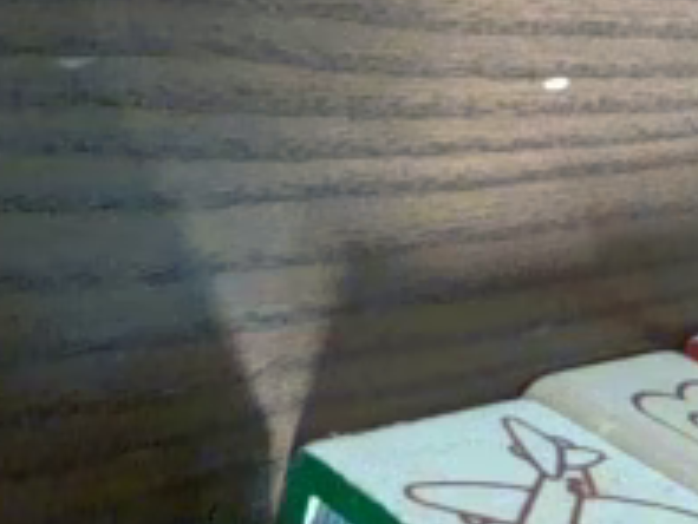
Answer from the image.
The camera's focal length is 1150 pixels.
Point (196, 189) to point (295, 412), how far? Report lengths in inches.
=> 1.0 in.
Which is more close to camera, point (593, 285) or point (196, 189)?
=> Point (196, 189).
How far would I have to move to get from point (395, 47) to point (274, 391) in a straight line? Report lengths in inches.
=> 1.2 in.
